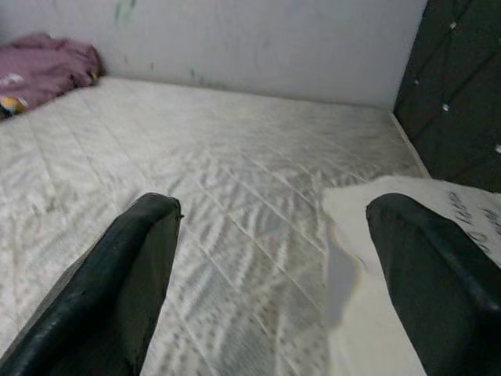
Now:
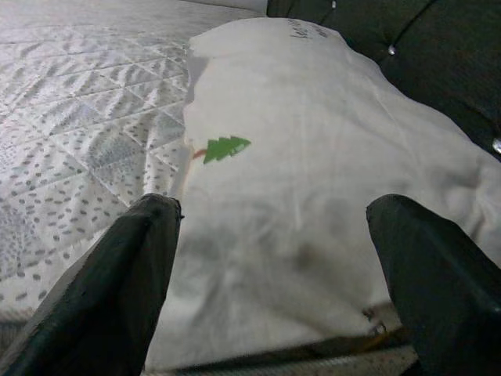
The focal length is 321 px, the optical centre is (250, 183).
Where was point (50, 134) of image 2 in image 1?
[186, 319]
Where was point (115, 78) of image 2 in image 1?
[246, 226]
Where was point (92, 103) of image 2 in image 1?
[225, 268]
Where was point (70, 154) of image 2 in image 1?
[203, 356]
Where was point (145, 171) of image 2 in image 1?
out of view
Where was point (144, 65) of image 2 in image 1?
[273, 203]
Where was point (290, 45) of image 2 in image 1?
hidden
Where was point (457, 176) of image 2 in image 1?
out of view
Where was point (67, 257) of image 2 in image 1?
out of view
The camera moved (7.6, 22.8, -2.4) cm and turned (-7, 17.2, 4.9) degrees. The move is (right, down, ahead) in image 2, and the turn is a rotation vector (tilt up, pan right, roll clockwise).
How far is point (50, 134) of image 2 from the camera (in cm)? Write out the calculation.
Match in image 1: (186, 319)
Lens distortion: small
With the camera's turn undone = (186, 319) rotated by (7, -17.2, -4.9) degrees = (93, 296)
Disparity in y = 296 - 134 = 162 px
Pixels from centre = 296 - 183 = 113 px
Depth = (focal length * move down - pixels from centre * move ahead) / disparity = (321 * 22.8 - 113 * (-2.4)) / 162 = (7318.8 - (-271.2)) / 162 = 7590 / 162 = 46.9 cm
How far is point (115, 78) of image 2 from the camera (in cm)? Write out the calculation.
Match in image 1: (246, 226)
Lens distortion: small
With the camera's turn undone = (246, 226) rotated by (7, -17.2, -4.9) degrees = (149, 192)
Disparity in y = 192 - 78 = 114 px
Pixels from centre = 192 - 183 = 9 px
Depth = (focal length * move down - pixels from centre * move ahead) / disparity = (321 * 22.8 - 9 * (-2.4)) / 114 = (7318.8 - (-21.6)) / 114 = 7340.4 / 114 = 64.4 cm
